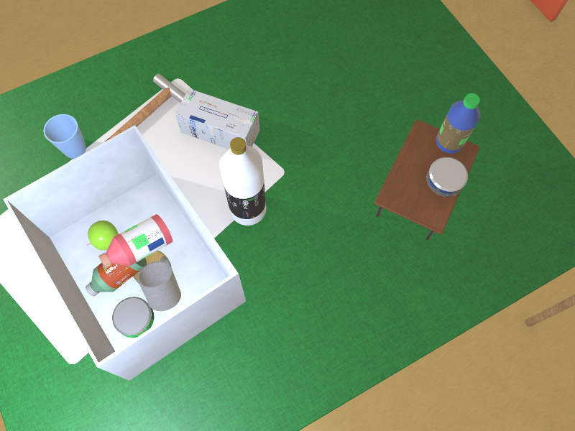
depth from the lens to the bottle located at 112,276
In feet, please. 3.9
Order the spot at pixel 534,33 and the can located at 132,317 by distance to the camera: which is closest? can located at 132,317
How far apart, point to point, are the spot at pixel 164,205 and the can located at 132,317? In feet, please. 0.9
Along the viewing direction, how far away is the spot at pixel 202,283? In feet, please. 4.1
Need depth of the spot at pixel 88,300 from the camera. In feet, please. 4.1
